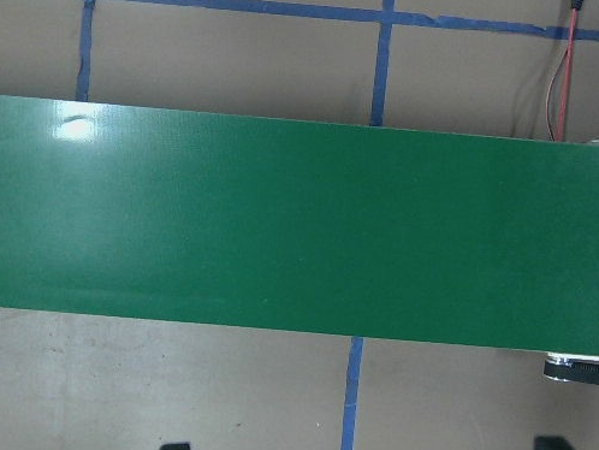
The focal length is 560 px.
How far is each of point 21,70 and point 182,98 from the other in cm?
13.3

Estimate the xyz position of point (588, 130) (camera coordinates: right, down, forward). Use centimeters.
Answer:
(23.7, -7.8, 45.5)

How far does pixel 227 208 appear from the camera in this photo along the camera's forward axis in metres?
0.395

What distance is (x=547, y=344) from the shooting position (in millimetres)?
387

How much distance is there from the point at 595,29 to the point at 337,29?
0.210 m

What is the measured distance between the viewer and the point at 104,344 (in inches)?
18.53

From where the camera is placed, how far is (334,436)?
18.36 inches

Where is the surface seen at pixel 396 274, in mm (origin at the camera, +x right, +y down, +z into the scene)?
(68, 35, 390)

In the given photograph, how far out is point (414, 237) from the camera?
0.389 meters

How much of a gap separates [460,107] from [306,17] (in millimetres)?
145

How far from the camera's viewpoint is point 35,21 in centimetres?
46.6

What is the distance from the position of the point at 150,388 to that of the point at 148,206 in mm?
168

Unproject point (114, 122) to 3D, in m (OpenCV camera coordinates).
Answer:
(-0.128, -0.071, 0.397)

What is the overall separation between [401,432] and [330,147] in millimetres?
250

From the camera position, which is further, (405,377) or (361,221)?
(405,377)

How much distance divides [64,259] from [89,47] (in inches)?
7.10

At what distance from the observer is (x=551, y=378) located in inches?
18.08

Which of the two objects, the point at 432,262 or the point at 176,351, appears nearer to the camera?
the point at 432,262

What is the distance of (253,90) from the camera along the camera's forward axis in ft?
1.517

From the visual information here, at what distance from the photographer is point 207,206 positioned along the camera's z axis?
396 mm

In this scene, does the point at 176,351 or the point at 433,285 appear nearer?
the point at 433,285
